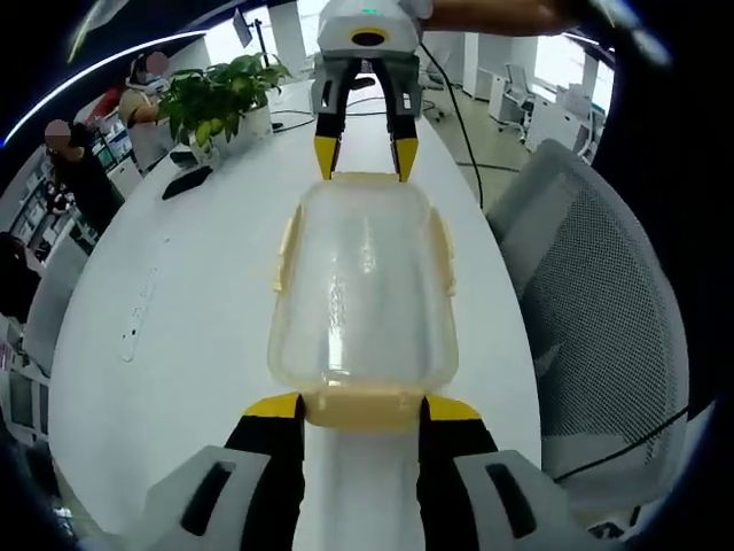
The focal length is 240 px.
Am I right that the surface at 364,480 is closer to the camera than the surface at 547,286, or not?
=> yes
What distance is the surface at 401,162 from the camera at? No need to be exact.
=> 0.19 m
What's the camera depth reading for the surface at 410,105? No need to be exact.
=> 0.17 m
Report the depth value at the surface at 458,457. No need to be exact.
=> 0.06 m
